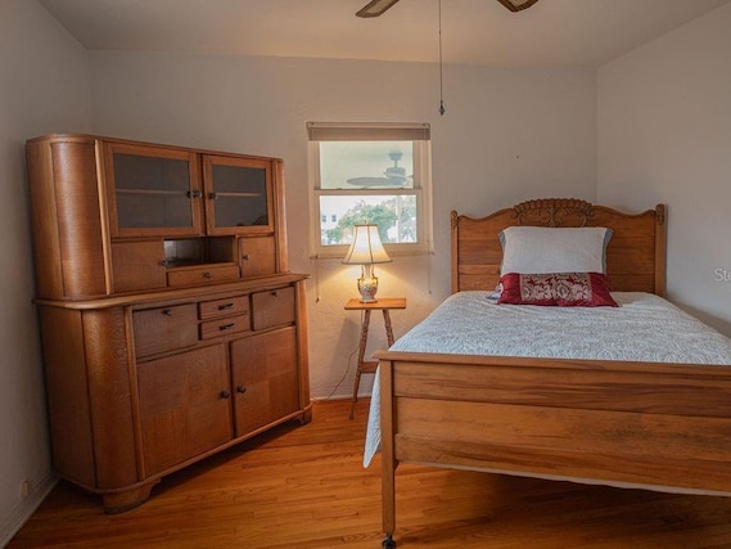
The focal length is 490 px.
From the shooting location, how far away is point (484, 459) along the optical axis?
178 cm

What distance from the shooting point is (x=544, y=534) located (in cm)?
190

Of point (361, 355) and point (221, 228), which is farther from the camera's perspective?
point (361, 355)

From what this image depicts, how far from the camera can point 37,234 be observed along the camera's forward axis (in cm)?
223

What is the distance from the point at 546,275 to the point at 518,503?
129 centimetres

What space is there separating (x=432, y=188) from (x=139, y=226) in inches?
75.9

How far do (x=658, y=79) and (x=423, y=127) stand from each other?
1.48m

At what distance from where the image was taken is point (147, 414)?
2.23 meters

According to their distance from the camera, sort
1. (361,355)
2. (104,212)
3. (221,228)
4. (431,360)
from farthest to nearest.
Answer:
(361,355) → (221,228) → (104,212) → (431,360)

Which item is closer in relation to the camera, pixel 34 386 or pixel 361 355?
pixel 34 386

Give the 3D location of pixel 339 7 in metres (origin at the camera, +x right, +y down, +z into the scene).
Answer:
(-0.13, -1.36, 2.48)

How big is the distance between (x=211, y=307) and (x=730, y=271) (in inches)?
108

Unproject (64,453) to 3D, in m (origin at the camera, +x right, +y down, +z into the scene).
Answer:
(-1.39, 0.82, 2.29)

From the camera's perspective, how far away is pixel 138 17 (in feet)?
8.43

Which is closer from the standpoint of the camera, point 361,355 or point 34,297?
point 34,297

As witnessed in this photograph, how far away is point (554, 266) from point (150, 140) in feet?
8.63

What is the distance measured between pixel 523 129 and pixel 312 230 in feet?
5.49

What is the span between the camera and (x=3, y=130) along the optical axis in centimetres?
210

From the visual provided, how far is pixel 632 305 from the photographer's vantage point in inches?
105

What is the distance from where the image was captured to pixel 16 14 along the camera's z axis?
2206 millimetres

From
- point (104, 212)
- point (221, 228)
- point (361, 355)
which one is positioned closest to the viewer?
point (104, 212)

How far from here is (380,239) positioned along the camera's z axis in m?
3.44

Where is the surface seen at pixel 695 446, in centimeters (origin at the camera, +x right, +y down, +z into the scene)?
(108, 57, 158)
